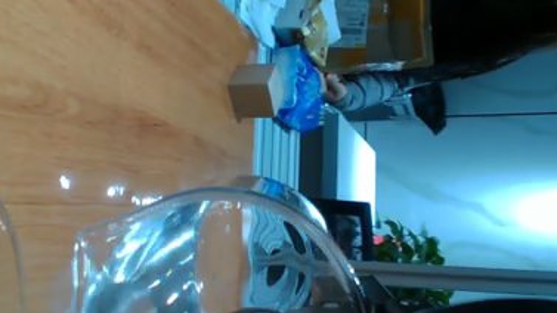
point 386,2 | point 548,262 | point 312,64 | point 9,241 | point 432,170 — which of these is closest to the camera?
point 9,241

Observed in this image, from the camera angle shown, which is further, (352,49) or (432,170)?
(432,170)

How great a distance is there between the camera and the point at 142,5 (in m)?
0.57

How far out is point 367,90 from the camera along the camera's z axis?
1.40 m

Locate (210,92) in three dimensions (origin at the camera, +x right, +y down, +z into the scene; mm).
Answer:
(-75, -71, 732)

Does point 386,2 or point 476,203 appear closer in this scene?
point 386,2

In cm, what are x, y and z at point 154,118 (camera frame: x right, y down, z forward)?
(-11.2, -3.4, 59.8)

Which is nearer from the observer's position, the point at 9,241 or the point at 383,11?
the point at 9,241

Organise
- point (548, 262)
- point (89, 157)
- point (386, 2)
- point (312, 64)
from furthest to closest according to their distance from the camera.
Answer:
point (548, 262), point (386, 2), point (312, 64), point (89, 157)

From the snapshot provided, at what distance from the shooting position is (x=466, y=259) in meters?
3.64

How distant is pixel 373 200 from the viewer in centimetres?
306.5

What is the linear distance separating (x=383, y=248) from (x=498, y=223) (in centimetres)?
166.5

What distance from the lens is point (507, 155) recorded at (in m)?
3.73

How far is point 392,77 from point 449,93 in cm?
261.6

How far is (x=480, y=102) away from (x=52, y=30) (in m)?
3.63

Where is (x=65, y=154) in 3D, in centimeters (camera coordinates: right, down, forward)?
(-15.1, -0.1, 46.5)

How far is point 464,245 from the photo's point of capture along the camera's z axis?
3661mm

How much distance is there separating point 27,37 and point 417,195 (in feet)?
11.51

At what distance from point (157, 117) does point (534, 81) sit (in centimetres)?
355.6

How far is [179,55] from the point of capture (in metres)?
0.65

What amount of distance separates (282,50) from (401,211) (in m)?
2.94

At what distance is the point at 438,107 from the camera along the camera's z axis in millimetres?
3881

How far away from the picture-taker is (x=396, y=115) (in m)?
3.88
